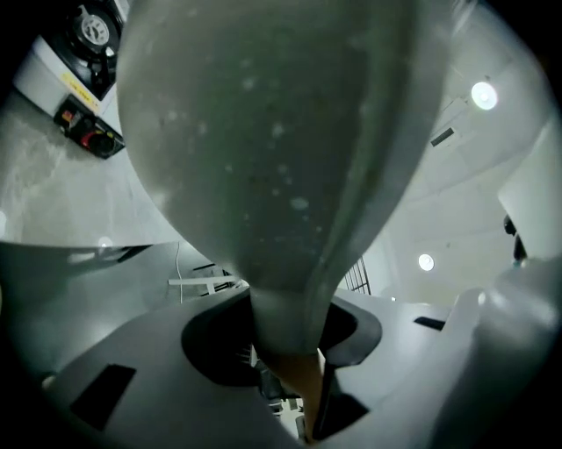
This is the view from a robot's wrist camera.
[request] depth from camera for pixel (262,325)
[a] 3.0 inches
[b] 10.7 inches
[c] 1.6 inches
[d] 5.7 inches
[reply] [a] 3.0 inches
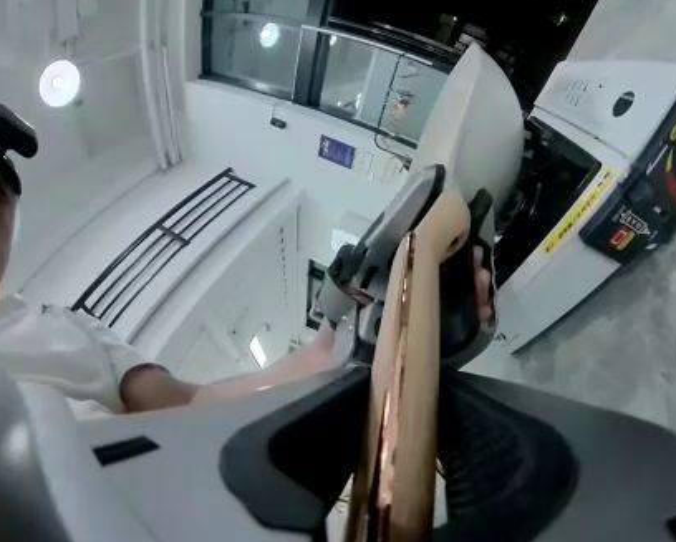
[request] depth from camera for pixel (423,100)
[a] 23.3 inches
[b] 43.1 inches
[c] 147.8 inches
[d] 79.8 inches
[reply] [d] 79.8 inches
